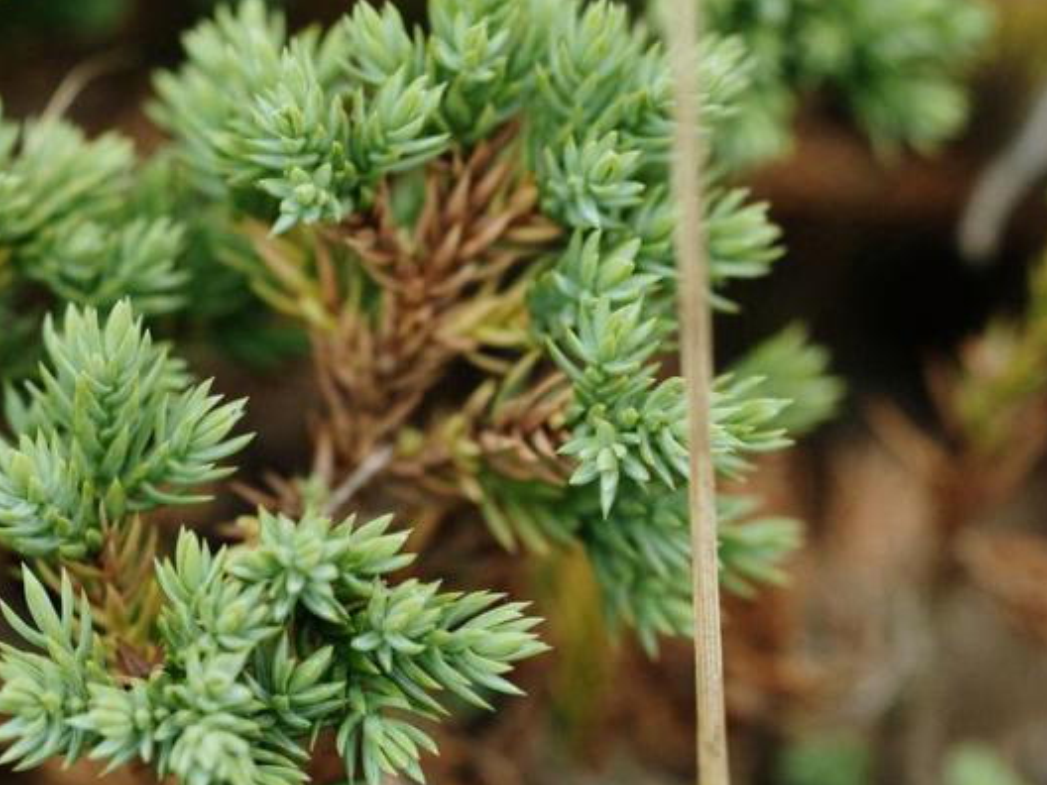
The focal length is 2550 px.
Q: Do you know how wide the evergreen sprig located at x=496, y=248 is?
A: 4.1 centimeters
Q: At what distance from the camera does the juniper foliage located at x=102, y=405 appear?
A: 19.5 centimeters
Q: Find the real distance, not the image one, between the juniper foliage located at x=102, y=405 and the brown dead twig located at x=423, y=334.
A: 3.1 centimeters
